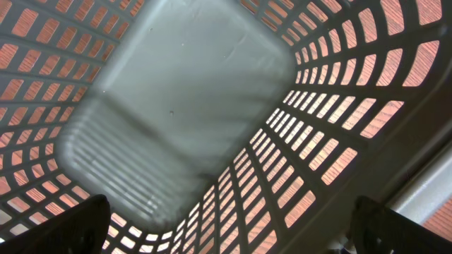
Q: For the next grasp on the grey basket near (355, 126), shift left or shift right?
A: From the hand's current position, the grey basket near (355, 126) is to the right.
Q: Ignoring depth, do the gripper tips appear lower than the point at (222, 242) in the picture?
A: No.
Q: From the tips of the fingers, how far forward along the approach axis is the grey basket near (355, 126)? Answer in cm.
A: The axial distance from the jaws to the grey basket near (355, 126) is 6.5 centimetres.
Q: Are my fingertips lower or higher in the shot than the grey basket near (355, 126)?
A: In the shot, the fingertips appear lower than the grey basket near (355, 126).
